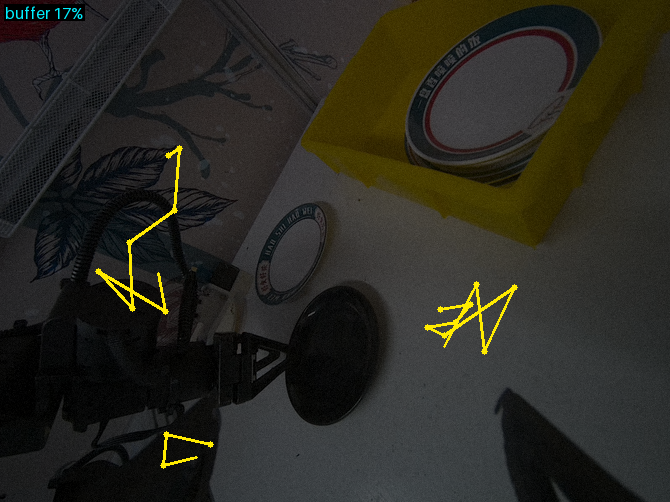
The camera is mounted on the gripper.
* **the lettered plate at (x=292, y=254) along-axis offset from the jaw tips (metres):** 0.380
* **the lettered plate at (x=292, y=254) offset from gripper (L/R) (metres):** 0.118 to the left
